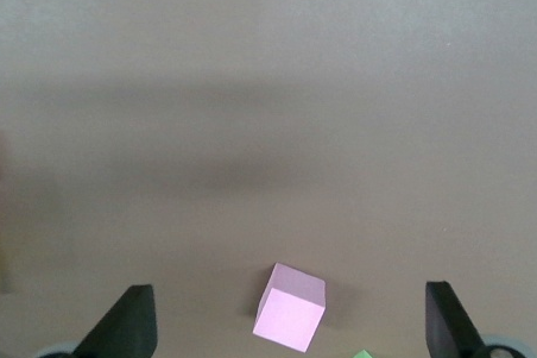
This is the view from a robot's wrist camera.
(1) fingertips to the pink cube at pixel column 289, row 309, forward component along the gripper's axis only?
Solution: Approx. 31.0 cm
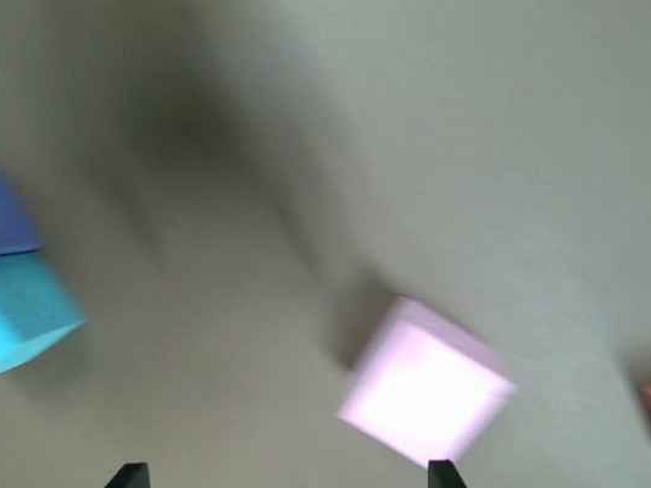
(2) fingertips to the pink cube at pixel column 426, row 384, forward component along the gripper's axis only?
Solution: Approx. 6.8 cm
